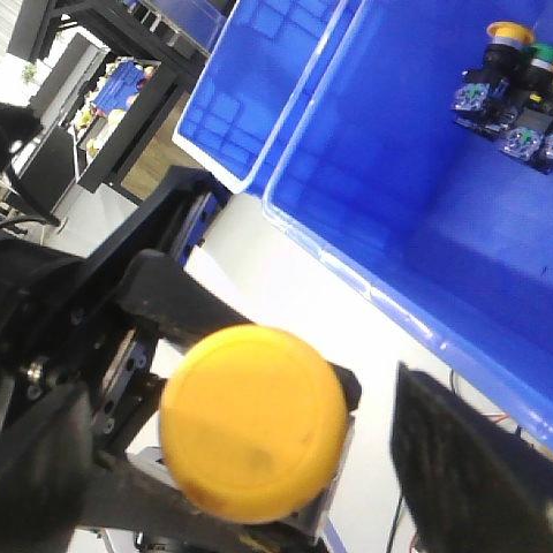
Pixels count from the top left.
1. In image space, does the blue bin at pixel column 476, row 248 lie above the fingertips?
Yes
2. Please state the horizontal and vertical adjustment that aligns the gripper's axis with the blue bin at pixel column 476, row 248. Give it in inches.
8.2 in right / 3.6 in down
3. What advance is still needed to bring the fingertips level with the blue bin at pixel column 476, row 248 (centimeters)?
Approximately 37.2 cm
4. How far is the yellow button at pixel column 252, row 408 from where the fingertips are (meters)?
Approximately 0.007 m
